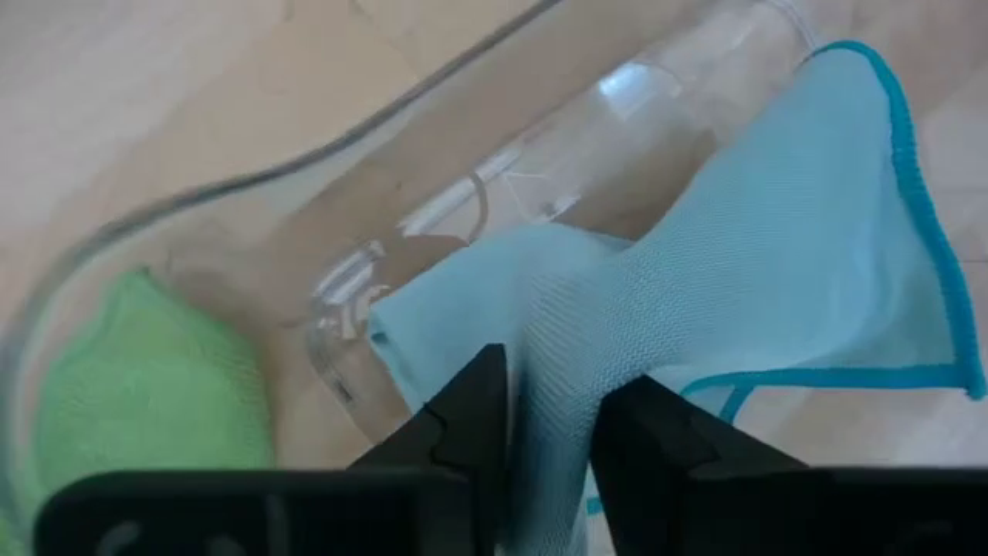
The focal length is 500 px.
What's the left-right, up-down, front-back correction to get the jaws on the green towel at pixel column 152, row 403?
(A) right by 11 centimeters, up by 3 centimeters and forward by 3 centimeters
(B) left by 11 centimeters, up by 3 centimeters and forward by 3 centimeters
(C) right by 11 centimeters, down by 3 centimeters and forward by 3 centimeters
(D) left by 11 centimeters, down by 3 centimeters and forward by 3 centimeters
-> D
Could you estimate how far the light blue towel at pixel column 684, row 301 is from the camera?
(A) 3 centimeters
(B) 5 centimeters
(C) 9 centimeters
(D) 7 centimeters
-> C
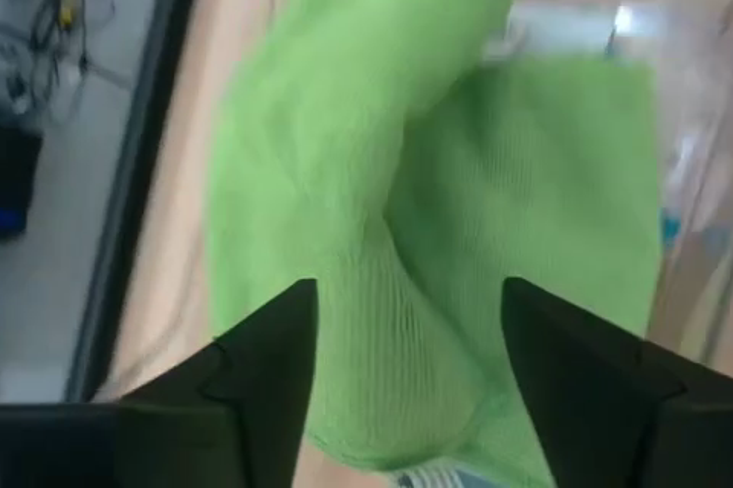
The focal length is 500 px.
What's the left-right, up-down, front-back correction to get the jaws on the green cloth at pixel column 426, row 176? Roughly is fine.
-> Right by 1 centimeter, up by 1 centimeter and forward by 7 centimeters
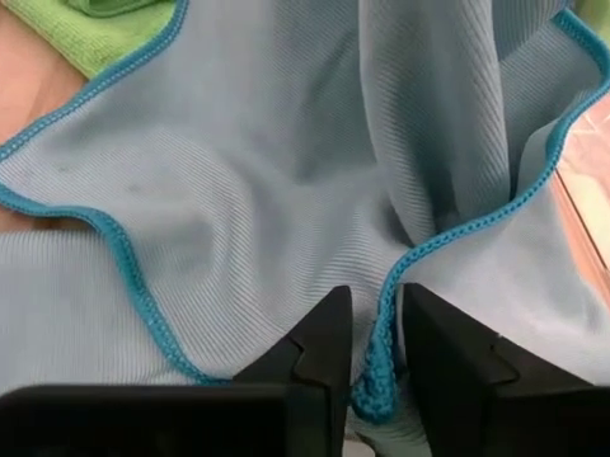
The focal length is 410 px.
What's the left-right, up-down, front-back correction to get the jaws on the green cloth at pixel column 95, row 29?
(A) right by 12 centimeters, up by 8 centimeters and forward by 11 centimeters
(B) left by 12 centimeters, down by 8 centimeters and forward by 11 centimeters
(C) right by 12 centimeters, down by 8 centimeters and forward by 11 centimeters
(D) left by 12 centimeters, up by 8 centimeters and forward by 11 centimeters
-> D
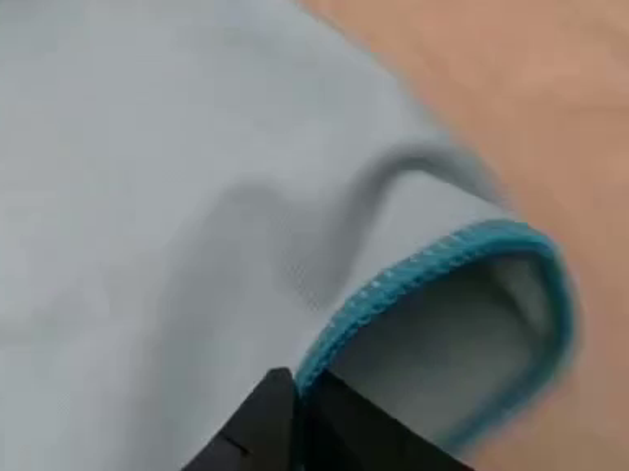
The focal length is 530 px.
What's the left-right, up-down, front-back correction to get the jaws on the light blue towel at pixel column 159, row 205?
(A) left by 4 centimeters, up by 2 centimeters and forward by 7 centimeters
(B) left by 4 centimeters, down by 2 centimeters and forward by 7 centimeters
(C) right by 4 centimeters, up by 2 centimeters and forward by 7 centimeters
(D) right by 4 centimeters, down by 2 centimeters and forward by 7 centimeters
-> A
